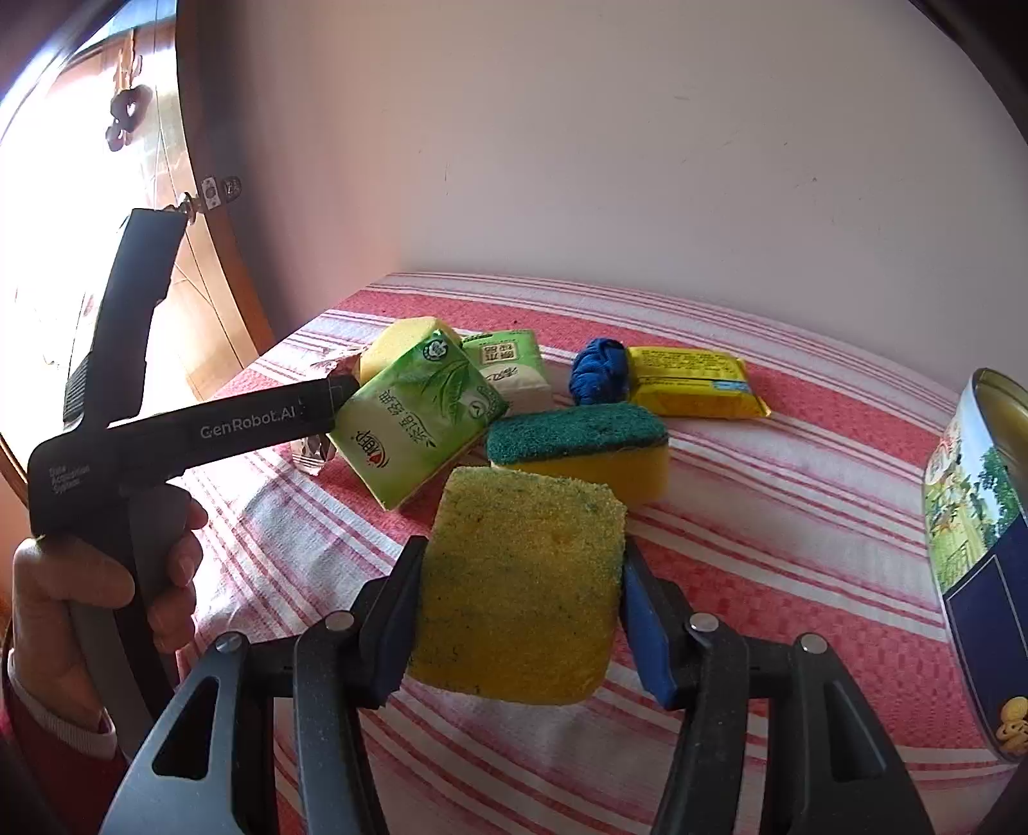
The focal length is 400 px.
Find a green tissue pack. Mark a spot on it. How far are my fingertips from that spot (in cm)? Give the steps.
Where the fingertips would meet: at (520, 551), depth ~ 12.9 cm
Green tissue pack: at (419, 413), depth ~ 16.6 cm
Ahead = object depth - fingertip depth = 16.6 - 12.9 = 3.7 cm
Right of the fingertips ~ -4.3 cm
Down from the fingertips ~ -4.9 cm
Total distance = sqrt(ahead**2 + right**2 + down**2) = sqrt(3.7**2 + (-4.3)**2 + (-4.9)**2) = 7.5 cm
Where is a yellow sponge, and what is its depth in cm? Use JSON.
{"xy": [522, 555], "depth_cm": 10.1}
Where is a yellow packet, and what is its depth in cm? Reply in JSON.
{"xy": [673, 381], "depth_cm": 19.9}
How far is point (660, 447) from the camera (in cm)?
14.2
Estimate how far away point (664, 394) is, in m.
0.197
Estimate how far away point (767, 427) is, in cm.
19.4
